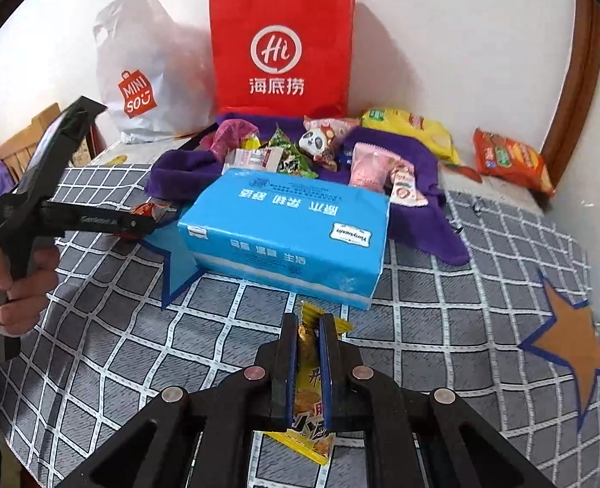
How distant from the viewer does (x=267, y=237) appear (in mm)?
179

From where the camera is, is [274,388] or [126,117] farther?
[126,117]

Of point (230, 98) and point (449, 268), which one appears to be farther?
point (230, 98)

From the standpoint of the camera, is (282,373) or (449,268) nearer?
(282,373)

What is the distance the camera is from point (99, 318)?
7.11 inches

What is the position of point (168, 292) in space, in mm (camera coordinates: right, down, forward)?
(-116, 41, 211)

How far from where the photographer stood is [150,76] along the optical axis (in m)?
0.34

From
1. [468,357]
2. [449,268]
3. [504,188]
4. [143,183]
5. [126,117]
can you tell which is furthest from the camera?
[126,117]

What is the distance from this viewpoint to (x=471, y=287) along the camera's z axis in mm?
207

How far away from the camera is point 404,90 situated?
421 millimetres

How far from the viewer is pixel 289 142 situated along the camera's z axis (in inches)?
11.67

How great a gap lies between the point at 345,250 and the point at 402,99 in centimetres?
42.5

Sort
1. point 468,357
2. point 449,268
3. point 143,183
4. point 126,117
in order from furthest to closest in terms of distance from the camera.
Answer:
point 126,117 → point 143,183 → point 449,268 → point 468,357

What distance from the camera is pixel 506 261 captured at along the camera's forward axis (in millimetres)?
232

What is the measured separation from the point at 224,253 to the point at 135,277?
104 mm

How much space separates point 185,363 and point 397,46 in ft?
1.82

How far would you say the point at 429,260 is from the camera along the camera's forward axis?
236 mm

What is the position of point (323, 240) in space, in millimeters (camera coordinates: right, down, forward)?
(15, -2, 175)

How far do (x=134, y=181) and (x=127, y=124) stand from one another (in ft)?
0.69

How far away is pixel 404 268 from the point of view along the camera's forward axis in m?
0.23

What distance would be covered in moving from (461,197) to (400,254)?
0.15 metres

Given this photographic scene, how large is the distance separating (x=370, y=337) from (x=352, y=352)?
0.351ft

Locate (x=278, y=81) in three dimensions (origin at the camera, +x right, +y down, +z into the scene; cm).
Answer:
(-3.7, -26.4, 37.3)
